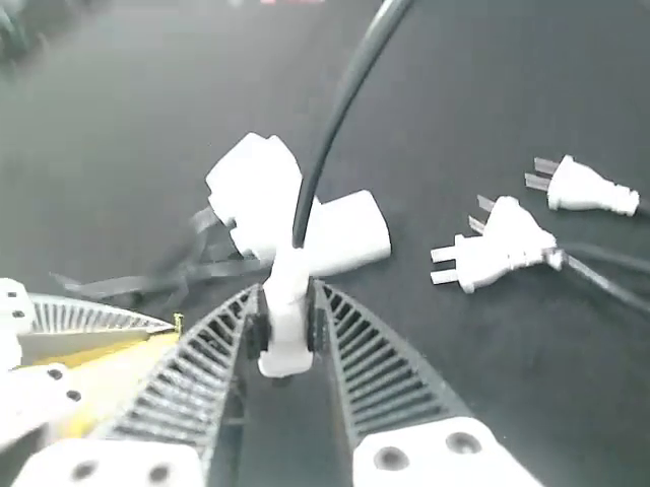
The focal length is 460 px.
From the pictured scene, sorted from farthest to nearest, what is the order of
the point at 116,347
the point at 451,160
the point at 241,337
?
the point at 451,160 > the point at 116,347 > the point at 241,337

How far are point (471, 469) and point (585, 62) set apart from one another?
1.090ft

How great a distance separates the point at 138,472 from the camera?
0.066 m

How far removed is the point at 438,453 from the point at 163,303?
0.244 meters

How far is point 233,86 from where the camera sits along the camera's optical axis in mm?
439

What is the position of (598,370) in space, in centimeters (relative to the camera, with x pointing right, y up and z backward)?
(11.8, -5.6, -19.5)

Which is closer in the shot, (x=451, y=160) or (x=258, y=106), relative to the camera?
(x=451, y=160)

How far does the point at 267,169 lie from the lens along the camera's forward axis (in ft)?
0.966

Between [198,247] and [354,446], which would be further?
[198,247]

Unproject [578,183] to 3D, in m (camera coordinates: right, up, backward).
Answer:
(0.137, 0.029, -0.246)

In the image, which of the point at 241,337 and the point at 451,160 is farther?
the point at 451,160

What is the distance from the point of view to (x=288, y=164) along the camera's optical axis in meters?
0.295

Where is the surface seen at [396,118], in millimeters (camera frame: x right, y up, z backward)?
(57, 88, -340)

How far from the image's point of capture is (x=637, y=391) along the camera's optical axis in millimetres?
186

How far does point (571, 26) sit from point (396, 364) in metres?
0.356

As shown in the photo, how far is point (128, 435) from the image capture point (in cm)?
7.1

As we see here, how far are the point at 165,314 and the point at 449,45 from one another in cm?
30.2

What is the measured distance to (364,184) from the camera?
30.6cm

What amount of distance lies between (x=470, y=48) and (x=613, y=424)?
29.2 centimetres

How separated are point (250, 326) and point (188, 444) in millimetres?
39

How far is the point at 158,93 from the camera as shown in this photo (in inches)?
18.68

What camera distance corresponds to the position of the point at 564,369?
0.199m

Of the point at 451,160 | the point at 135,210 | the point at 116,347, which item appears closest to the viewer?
the point at 116,347
